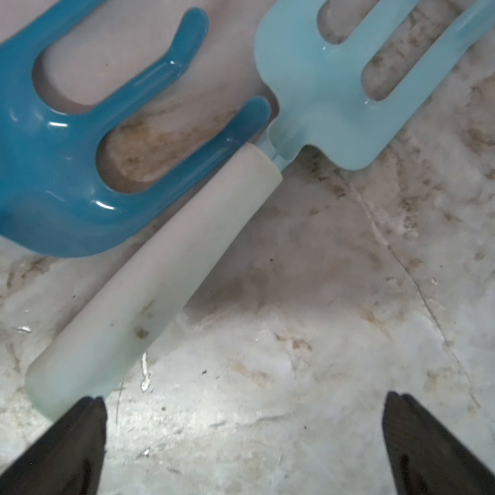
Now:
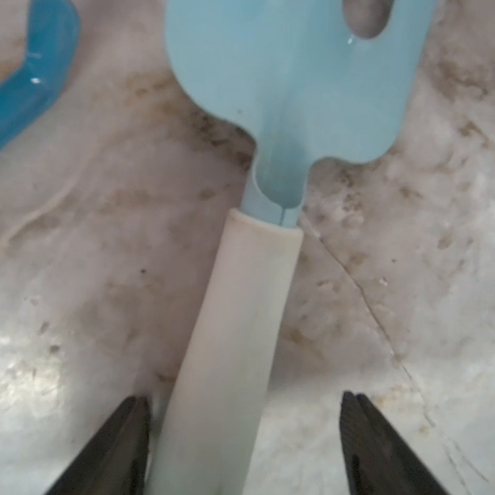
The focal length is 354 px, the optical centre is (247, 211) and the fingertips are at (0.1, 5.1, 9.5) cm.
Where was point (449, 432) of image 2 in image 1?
[493, 414]
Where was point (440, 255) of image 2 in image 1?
[476, 265]
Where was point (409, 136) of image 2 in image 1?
[449, 178]
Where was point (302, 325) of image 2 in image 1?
[375, 309]
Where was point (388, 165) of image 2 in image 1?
[435, 197]
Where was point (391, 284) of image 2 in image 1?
[440, 284]
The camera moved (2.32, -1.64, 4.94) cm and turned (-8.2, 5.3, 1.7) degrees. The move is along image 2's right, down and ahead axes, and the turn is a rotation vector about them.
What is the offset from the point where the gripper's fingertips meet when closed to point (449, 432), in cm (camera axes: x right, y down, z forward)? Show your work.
In image 1: (493, 414)
Lens distortion: small
Corrected for the turn = (493, 414) rotated by (8.2, -5.3, -1.7) degrees = (438, 337)
Disparity in y = 337 - 432 = -95 px
Pixels from centre = 337 - 211 = 126 px
Depth = (focal length * move down - pixels from centre * move ahead) / disparity = (354 * (-1.64) - 126 * 4.94) / (-95) = (-580.56 - 622.44) / (-95) = -1203 / (-95) = 12.7 cm
Right of the camera: about 7.3 cm
Down from the camera: about 7.4 cm
Offset = (right, down, depth) - fingertips = (7.3, 7.4, 12.7) - (0.1, 5.1, 9.5) = (7.2, 2.3, 3.2) cm
Would closing now pinch that exact spot? no
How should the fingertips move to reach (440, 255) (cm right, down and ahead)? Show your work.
In image 1: (476, 265)
Lens distortion: small
Corrected for the turn = (476, 265) rotated by (8.2, -5.3, -1.7) degrees = (431, 207)
Disparity in y = 207 - 255 = -48 px
Pixels from centre = 207 - 211 = -4 px
Depth = (focal length * move down - pixels from centre * move ahead) / disparity = (354 * (-1.64) - (-4) * 4.94) / (-48) = (-580.56 - (-19.76)) / (-48) = -560.8 / (-48) = 11.7 cm
Right of the camera: about 6.4 cm
Down from the camera: about 1.3 cm
Offset = (right, down, depth) - fingertips = (6.4, 1.3, 11.7) - (0.1, 5.1, 9.5) = (6.3, -3.8, 2.2) cm
Would closing now pinch that exact spot? no
